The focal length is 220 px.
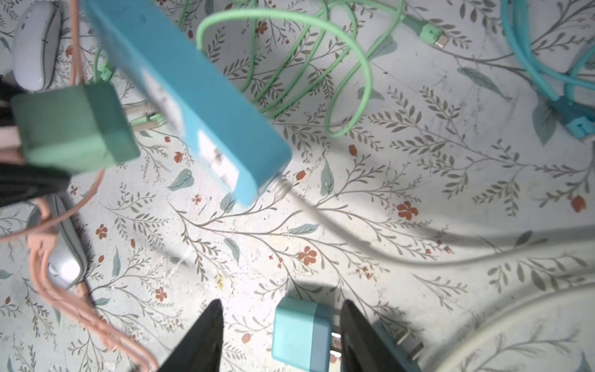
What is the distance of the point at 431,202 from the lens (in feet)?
0.61

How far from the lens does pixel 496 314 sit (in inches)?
6.80

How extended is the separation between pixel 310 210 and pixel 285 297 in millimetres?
77

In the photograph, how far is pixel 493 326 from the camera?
6.76 inches

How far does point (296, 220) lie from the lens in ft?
0.68

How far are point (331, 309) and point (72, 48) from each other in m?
0.44

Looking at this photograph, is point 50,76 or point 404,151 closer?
point 404,151

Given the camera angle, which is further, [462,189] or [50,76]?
[50,76]

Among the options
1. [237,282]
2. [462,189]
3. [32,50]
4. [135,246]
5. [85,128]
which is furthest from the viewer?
[32,50]

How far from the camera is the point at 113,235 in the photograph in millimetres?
246

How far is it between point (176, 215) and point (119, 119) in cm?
14.3

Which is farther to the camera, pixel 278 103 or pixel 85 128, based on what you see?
pixel 278 103

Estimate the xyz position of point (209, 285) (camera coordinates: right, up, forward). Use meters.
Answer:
(-0.089, -0.093, 0.219)

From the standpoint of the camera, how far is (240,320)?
210mm

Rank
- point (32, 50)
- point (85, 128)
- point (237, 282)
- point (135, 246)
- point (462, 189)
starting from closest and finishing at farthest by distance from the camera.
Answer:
point (85, 128)
point (462, 189)
point (237, 282)
point (135, 246)
point (32, 50)

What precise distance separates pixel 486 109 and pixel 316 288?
19.3 centimetres

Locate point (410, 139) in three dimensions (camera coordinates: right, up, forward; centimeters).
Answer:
(9.3, 3.6, 19.3)

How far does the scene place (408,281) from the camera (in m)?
0.19

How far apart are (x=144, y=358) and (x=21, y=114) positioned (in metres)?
0.24

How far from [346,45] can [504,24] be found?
0.12m

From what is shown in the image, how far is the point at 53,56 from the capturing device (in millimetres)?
281

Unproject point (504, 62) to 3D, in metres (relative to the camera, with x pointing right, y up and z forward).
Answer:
(0.160, 0.089, 0.184)

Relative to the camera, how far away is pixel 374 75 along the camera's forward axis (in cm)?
20.2
